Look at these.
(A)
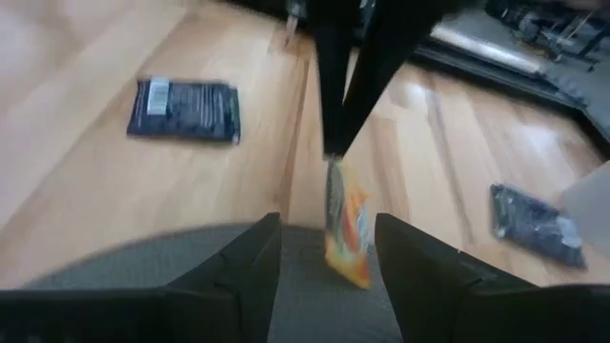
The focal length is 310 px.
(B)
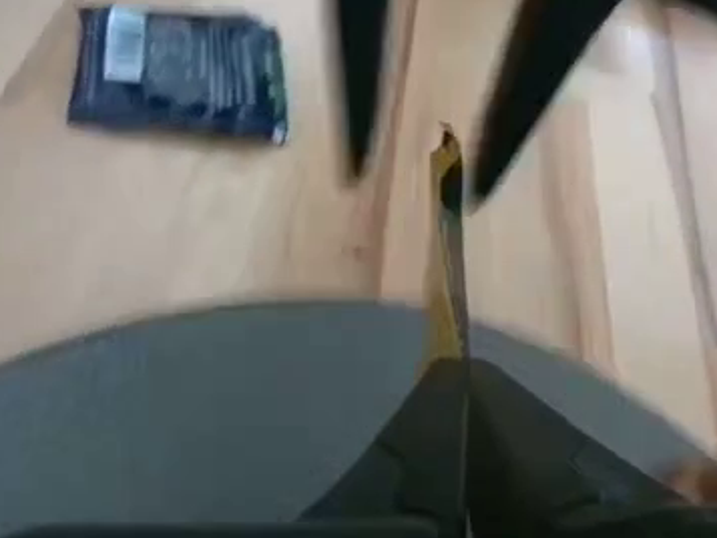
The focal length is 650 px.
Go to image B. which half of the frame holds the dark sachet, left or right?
left
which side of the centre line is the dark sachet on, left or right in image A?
left
